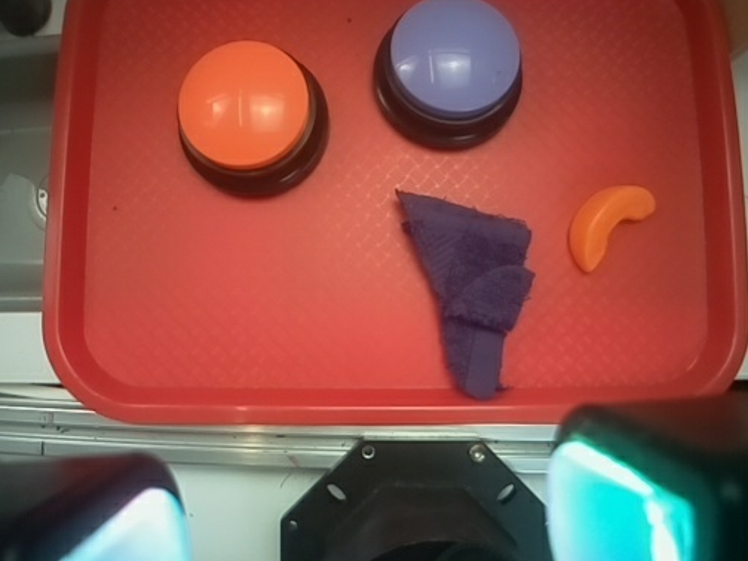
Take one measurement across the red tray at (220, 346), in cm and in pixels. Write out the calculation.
Physical span ≈ 42.6 cm
Edges: (51, 184), (741, 184)
Span in the image = 741 - 51 = 690 px
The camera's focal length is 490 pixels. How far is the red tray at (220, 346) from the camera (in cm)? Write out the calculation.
Distance from the camera = focal length * physical span / span in the image = 490 * 42.6 / 690 = 30.3 cm
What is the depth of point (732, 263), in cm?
28.7
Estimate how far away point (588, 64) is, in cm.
30.2
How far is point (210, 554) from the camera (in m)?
0.301
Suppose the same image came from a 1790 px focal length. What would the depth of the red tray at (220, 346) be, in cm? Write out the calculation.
Distance from the camera = focal length * physical span / span in the image = 1790 * 42.6 / 690 = 110.5 cm
